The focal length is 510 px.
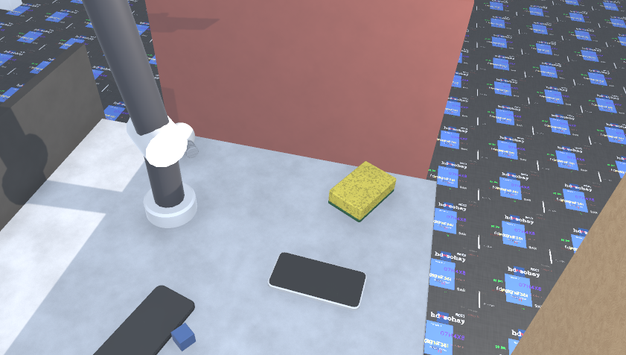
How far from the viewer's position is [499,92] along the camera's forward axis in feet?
8.569

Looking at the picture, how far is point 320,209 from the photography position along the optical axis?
925mm

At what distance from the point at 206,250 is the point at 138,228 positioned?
0.429 feet

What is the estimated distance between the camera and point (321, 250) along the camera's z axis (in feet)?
2.811

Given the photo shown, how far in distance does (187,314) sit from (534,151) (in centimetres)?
194.6

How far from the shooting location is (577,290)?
1.003 metres

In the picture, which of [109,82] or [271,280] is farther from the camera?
[109,82]

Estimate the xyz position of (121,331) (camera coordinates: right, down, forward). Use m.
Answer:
(-0.271, 0.218, 0.724)

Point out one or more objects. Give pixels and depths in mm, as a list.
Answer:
- block (183, 336): 706 mm
- phone (318, 280): 803 mm
- sponge (362, 191): 918 mm

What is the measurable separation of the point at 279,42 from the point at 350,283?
2.103 ft

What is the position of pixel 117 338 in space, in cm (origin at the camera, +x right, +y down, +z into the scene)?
(-27.5, 22.5, 71.6)

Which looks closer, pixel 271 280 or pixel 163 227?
pixel 271 280

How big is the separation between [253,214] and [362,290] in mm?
243

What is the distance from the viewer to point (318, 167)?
1008mm

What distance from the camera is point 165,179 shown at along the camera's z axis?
32.32 inches

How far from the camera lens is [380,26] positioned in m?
1.118

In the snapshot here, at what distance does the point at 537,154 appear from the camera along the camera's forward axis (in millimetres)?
2261

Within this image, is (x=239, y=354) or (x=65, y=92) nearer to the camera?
(x=239, y=354)
